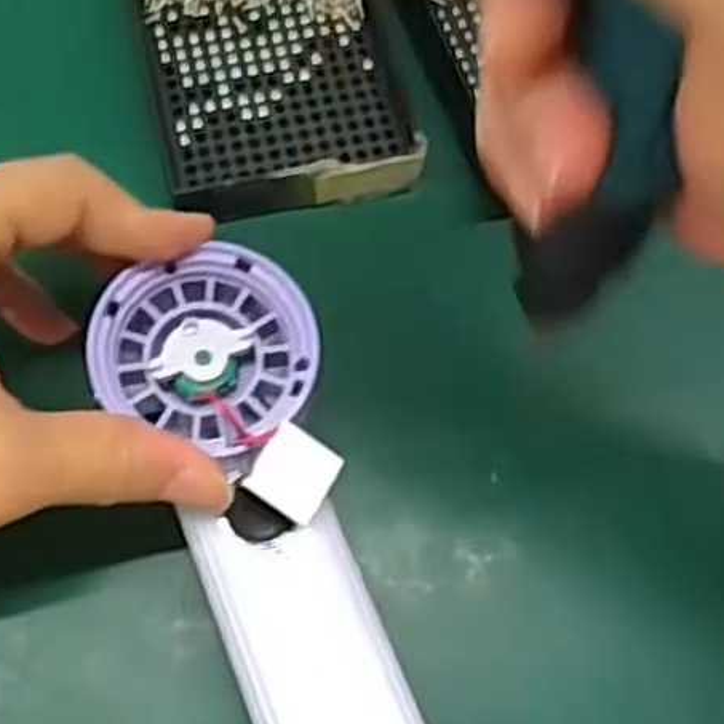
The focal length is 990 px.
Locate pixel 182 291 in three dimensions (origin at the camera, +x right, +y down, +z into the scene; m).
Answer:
(-0.052, -0.021, 0.282)

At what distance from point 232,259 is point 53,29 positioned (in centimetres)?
15.8

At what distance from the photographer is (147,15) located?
0.350 m

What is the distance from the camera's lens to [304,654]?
26.0cm

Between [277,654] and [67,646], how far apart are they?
73 millimetres

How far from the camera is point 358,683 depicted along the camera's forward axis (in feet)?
0.854

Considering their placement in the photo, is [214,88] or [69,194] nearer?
[69,194]

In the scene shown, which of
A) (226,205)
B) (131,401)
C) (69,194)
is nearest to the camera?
(69,194)

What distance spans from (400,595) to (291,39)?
198 mm

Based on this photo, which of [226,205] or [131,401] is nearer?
[131,401]

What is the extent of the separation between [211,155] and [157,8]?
64mm

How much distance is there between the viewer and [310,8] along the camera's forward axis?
0.360m

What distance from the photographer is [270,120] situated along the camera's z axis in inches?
13.56

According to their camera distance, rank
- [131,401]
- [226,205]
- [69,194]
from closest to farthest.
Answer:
[69,194] → [131,401] → [226,205]

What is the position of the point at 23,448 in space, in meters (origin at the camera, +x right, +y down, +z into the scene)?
(-0.078, 0.020, 0.220)

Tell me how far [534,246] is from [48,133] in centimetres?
22.3

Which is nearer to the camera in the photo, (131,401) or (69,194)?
(69,194)

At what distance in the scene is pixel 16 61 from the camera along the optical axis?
368 mm

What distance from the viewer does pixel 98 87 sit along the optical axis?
14.81 inches

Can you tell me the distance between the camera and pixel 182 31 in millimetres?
352

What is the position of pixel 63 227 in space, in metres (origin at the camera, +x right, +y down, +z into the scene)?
(-0.076, -0.034, 0.241)

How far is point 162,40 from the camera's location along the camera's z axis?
34.9 centimetres

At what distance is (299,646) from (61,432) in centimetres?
8.5
